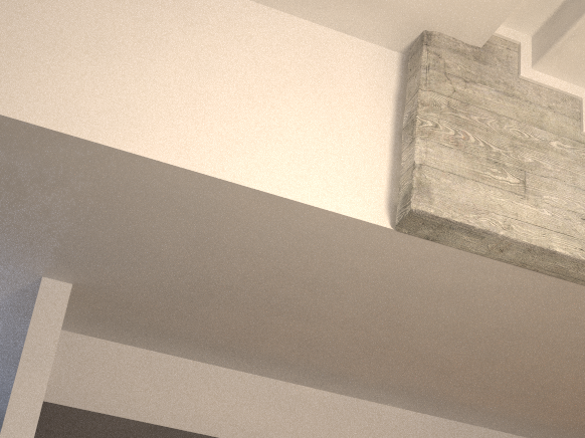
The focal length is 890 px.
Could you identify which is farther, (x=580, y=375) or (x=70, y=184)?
(x=580, y=375)

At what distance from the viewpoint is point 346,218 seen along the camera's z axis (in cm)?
328

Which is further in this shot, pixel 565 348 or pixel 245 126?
pixel 565 348

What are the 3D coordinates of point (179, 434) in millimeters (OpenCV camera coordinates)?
(-546, 1040, 4242)

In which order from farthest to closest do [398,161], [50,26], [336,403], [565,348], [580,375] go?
[336,403] > [580,375] > [565,348] > [398,161] > [50,26]

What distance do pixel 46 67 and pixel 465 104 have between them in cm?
155

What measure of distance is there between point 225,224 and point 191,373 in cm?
160

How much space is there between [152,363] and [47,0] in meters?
2.15

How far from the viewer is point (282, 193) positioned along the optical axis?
321cm

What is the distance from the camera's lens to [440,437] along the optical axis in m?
5.11

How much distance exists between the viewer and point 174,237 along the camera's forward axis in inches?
141

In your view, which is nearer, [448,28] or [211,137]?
[211,137]

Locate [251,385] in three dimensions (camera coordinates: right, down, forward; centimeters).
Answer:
(-22, 92, 486)

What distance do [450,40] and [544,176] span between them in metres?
0.65

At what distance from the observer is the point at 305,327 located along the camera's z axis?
13.9 ft

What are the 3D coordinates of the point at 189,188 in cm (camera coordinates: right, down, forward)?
(-37, -11, 323)

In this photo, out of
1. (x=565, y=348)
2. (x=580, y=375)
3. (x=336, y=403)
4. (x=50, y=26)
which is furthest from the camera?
(x=336, y=403)

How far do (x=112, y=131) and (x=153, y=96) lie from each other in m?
0.22

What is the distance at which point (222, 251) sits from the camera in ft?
11.9

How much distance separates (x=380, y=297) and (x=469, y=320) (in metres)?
0.44

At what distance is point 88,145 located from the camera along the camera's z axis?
3.06 meters

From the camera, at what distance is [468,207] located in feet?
10.6

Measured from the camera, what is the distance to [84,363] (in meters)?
4.60
